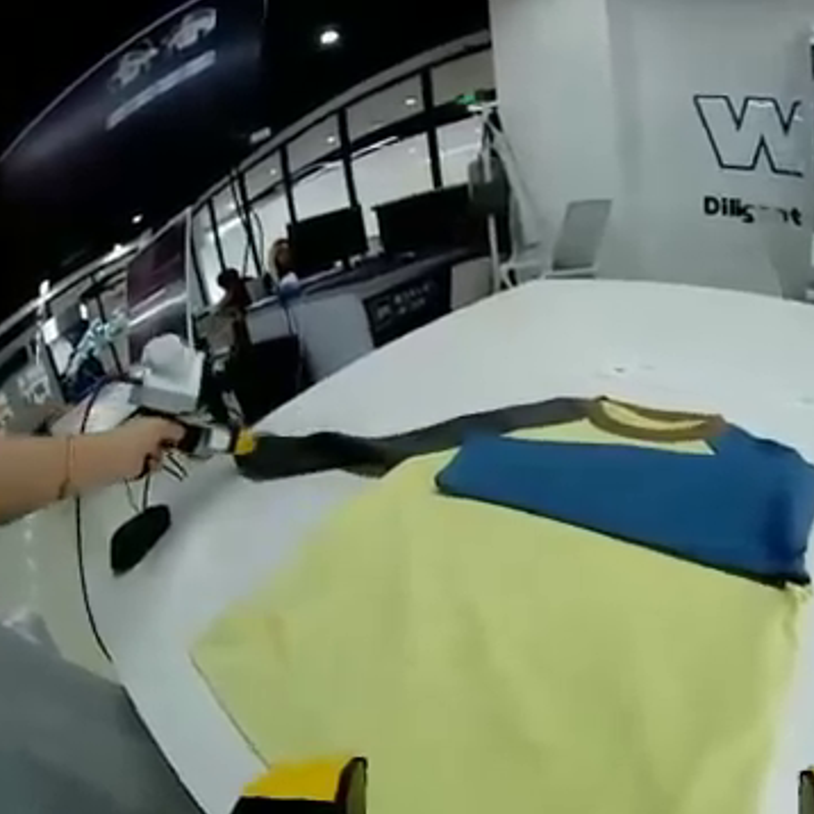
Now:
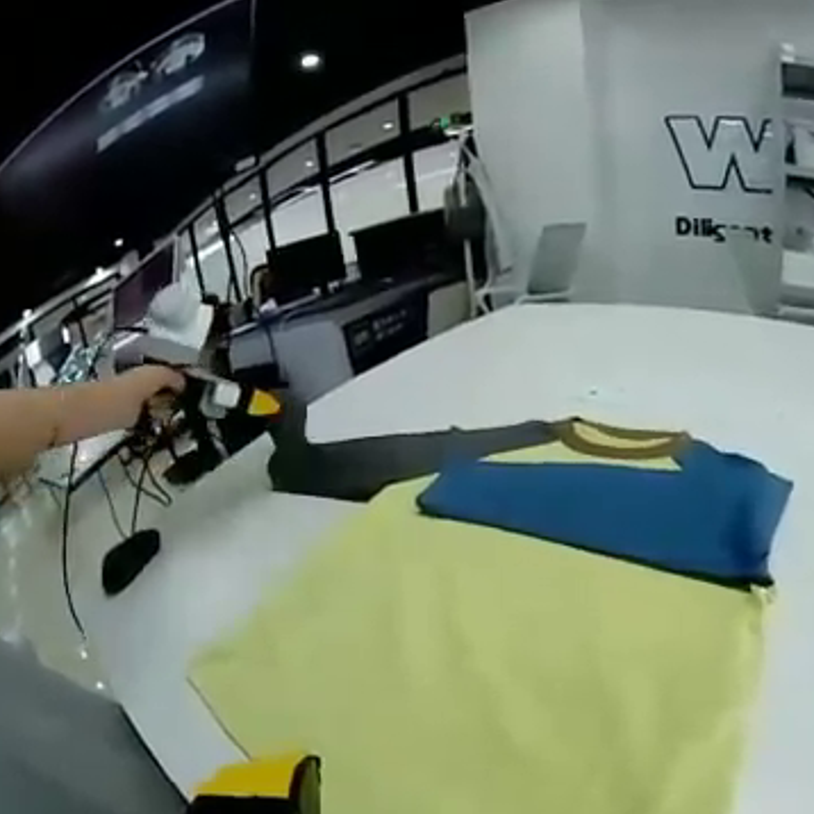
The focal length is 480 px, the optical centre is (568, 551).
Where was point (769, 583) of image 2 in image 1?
[806, 581]
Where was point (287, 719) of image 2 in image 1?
[294, 707]
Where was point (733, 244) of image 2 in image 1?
[762, 225]
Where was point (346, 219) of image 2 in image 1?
[368, 194]
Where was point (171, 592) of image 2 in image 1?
[180, 570]
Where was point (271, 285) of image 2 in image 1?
[288, 260]
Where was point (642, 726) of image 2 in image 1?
[666, 729]
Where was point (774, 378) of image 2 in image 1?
[806, 362]
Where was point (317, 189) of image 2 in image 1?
[338, 165]
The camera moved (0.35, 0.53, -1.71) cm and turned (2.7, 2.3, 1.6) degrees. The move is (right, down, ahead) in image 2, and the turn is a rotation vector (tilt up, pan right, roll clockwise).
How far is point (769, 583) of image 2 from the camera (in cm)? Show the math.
Match in image 1: (806, 581)
Lens distortion: too large to triangulate
Depth: about 29.3 cm
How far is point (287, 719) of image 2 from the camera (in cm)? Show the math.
Match in image 1: (294, 707)
Lens distortion: too large to triangulate
Depth: about 24.3 cm
